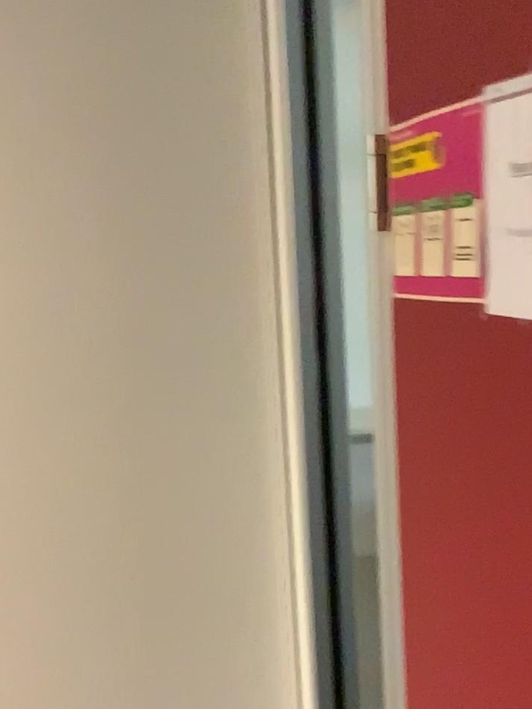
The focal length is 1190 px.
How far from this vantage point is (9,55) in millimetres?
2009

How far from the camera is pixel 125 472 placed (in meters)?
2.10

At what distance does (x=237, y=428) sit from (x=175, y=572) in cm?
29

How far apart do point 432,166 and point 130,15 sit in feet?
2.62

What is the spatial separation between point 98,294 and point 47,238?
13 centimetres

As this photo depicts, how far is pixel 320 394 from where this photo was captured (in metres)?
2.10

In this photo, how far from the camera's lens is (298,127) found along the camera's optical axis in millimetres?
2046

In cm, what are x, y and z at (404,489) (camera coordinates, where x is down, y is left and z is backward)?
(18, -19, -163)

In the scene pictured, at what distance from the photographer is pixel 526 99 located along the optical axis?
46.2 inches

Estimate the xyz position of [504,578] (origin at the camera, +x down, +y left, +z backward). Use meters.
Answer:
(0.24, -0.26, -1.29)

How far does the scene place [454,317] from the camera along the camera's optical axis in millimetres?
1399

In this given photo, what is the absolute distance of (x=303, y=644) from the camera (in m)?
2.19

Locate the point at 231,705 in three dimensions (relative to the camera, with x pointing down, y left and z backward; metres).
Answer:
(0.66, 0.06, -2.18)

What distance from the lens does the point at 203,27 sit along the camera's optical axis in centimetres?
208

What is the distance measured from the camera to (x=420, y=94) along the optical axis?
1.48 meters
